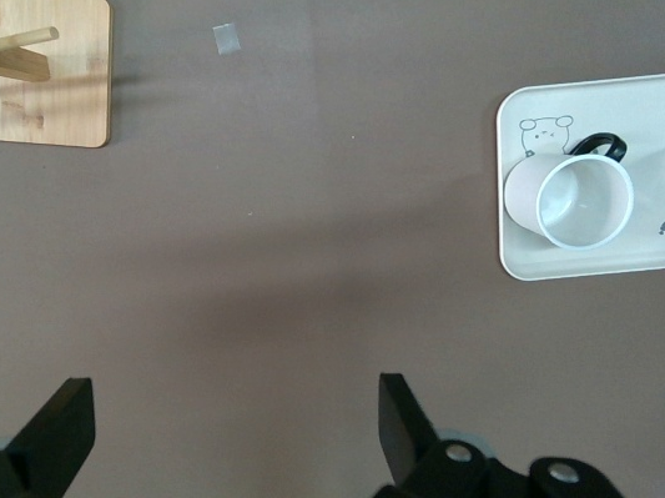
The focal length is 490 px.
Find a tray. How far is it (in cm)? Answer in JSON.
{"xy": [624, 105], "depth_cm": 53.0}
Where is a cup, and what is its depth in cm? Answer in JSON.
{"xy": [574, 197], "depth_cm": 54.9}
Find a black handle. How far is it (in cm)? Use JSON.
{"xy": [594, 141], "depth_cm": 52.1}
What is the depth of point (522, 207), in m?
0.51
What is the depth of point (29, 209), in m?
0.55
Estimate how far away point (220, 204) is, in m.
0.55
